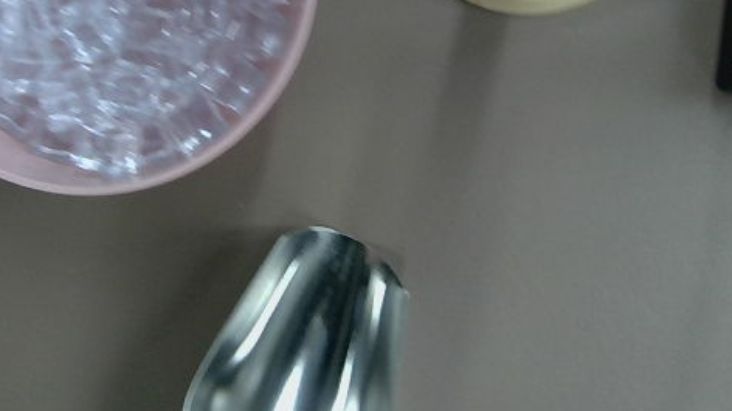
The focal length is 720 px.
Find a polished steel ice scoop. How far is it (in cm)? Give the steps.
Location: (292, 388)
Endpoints: (209, 350), (393, 379)
Size in pixels = √((393 − 209)² + (379 − 350)²) = 186 px
Actual size ≈ 9.3 cm
Depth = focal length × actual size ÷ size in pixels = 720 × 9.3 ÷ 186 = 36.0 cm
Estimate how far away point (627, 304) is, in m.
0.379
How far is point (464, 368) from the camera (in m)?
0.380
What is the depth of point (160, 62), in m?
0.342
